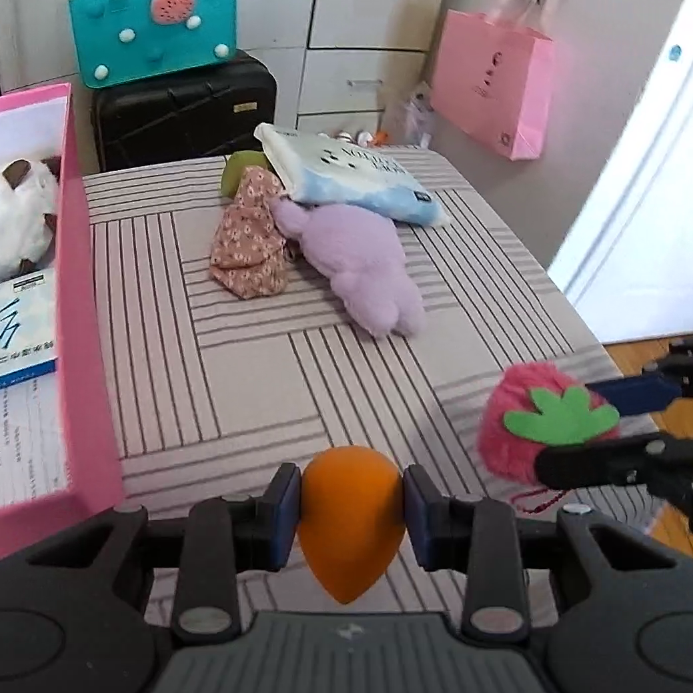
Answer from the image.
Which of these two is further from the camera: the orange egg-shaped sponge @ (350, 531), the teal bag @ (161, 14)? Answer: the teal bag
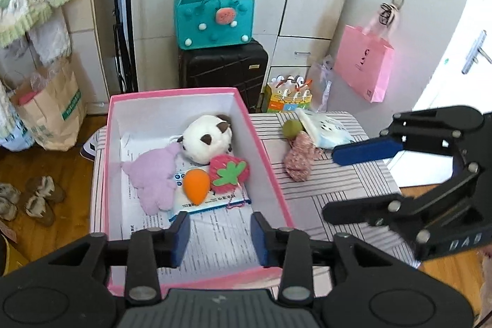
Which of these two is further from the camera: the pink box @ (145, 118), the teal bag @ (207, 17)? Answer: the teal bag
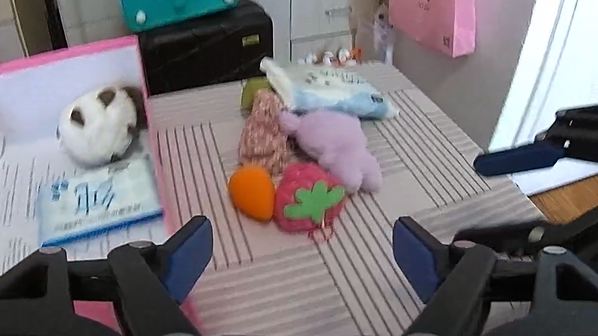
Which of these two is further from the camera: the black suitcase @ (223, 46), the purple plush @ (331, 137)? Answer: the black suitcase
